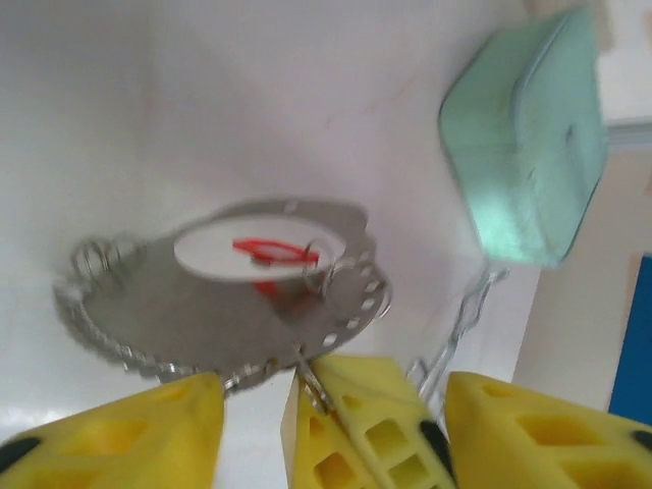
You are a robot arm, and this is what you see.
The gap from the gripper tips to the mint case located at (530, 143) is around 39.3 centimeters.
